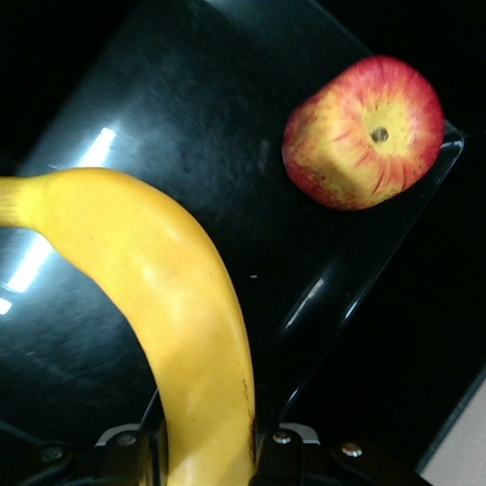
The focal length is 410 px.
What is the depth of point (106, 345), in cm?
23.1
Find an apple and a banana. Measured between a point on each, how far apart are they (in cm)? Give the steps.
Apple: pixel (364, 138), depth ~ 18.3 cm
Banana: pixel (123, 232), depth ~ 12.8 cm
Offset in the image plane ~ 10.4 cm
Depth offset = 18.3 - 12.8 = 5.5 cm
Straight-line distance = sqrt(offset in the image plane**2 + depth offset**2) = sqrt(10.4**2 + 5.5**2) = 11.8 cm
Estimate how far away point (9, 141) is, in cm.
20.6
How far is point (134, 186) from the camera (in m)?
0.138
